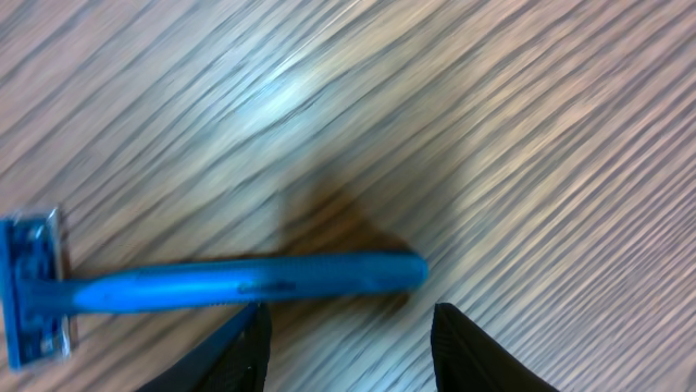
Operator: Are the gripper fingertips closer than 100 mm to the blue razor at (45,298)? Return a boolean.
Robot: True
